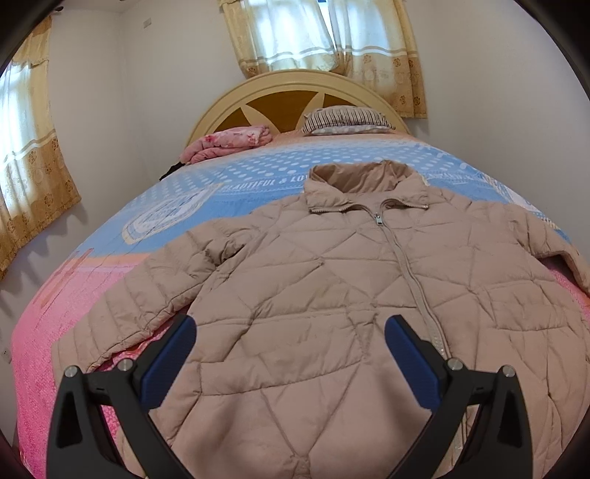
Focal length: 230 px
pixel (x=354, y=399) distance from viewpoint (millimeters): 118
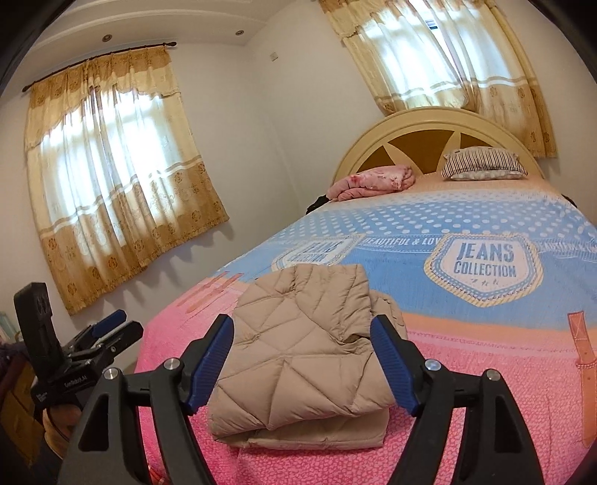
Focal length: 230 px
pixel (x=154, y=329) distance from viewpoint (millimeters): 668
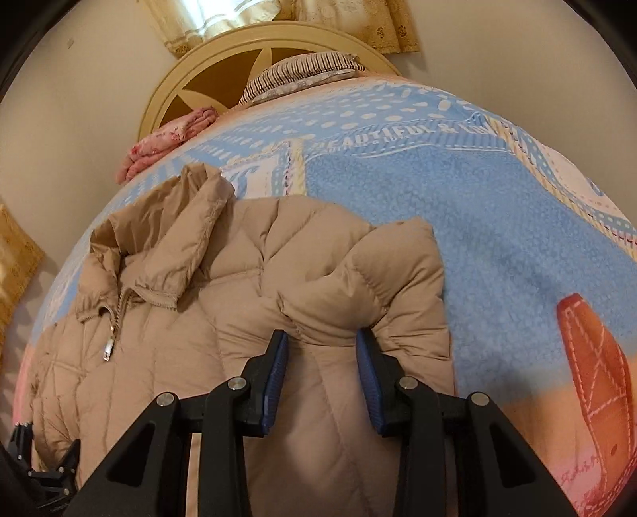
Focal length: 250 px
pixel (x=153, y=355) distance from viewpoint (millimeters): 136
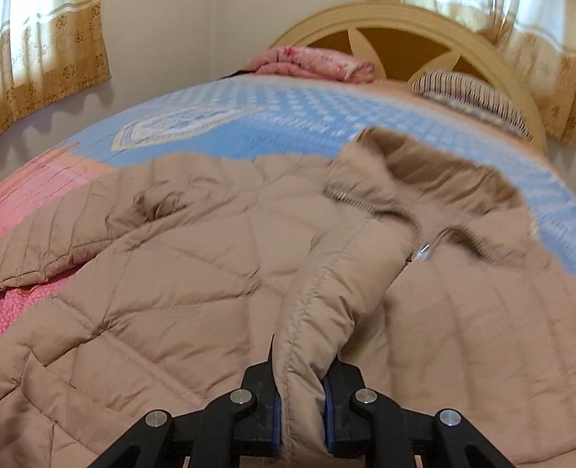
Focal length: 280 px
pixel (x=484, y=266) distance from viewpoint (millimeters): 225
